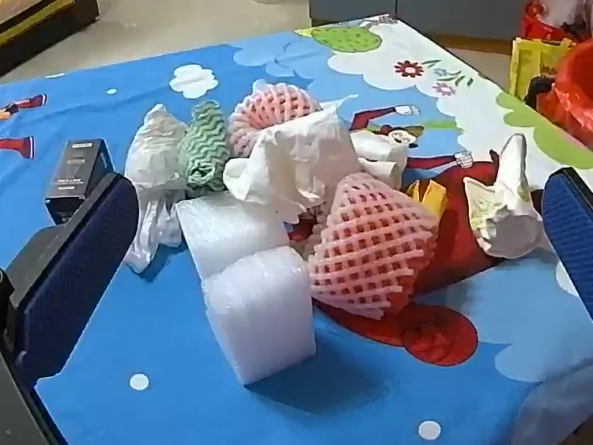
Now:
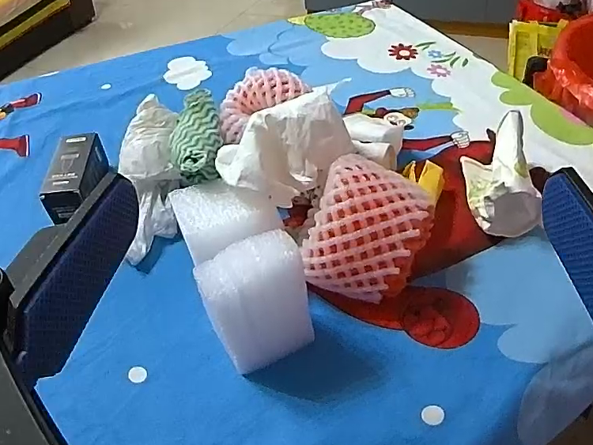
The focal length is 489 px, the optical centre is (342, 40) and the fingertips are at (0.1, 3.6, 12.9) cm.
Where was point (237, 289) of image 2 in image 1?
[245, 303]
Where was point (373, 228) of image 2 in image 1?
[378, 247]
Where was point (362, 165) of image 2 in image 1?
[369, 184]
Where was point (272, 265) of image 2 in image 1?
[280, 280]
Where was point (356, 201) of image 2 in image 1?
[362, 221]
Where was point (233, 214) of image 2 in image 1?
[240, 228]
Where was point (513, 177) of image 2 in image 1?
[515, 200]
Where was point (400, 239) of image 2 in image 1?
[404, 258]
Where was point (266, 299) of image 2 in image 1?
[273, 313]
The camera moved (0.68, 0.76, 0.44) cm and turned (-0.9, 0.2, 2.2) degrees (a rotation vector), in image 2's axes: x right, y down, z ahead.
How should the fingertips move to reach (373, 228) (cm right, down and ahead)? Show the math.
Same point in image 1: (378, 247)
Lens distortion: too large to triangulate
Estimated depth ≈ 26.4 cm
Right of the camera ≈ 1.8 cm
Down from the camera ≈ 10.8 cm
From the fingertips = (right, down, depth) − fingertips = (1.8, 10.8, 26.4) − (0.1, 3.6, 12.9) = (1.7, 7.2, 13.5) cm
Between the fingers? no
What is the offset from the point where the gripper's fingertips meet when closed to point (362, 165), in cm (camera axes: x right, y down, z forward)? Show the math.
Same point in image 1: (369, 184)
Lens distortion: small
Without the rotation = (369, 184) rotated by (0.9, -0.2, -2.2) degrees = (373, 175)
Disparity in x = 373 − 362 = 11 px
Pixels from centre = 373 − 342 = 31 px
Depth = (focal length × move right − pixels from centre × move ahead) / disparity = (489 × 0.68 − 31 × 0.44) / 11 = (332.52 − 13.64) / 11 = 318.88 / 11 = 29.0 cm
Right of the camera ≈ 1.2 cm
Down from the camera ≈ 7.6 cm
From the fingertips = (right, down, depth) − fingertips = (1.2, 7.6, 29.0) − (0.1, 3.6, 12.9) = (1.1, 4.0, 16.1) cm
Between the fingers? no
